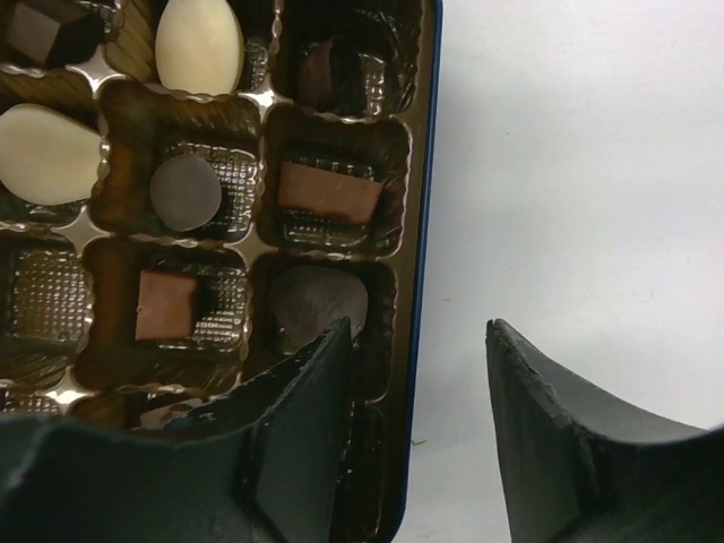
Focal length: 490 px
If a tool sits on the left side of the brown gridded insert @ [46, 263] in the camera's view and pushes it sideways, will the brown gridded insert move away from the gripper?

no

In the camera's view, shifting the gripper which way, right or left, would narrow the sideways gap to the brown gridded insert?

left

